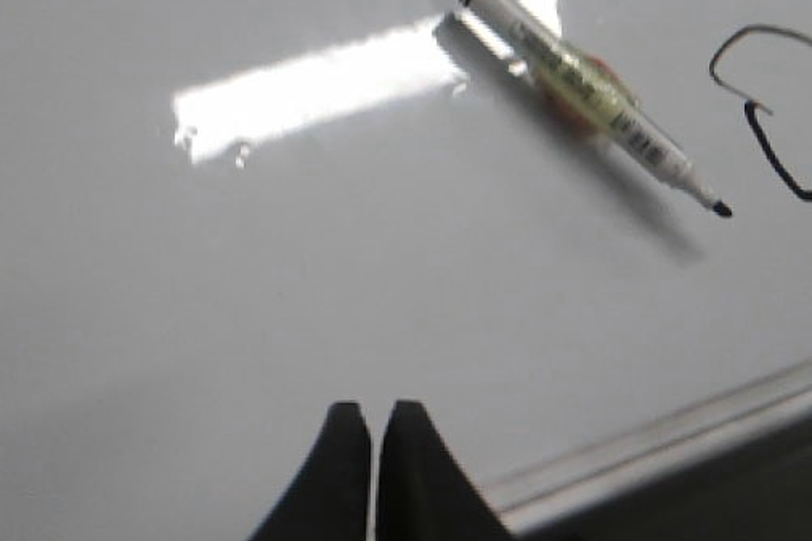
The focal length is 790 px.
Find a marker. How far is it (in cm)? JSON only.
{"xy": [562, 69], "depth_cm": 30.8}
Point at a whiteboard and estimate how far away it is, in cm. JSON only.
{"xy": [116, 329], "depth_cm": 27.5}
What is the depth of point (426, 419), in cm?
10.6
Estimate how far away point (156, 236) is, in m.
0.285
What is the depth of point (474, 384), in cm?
29.3
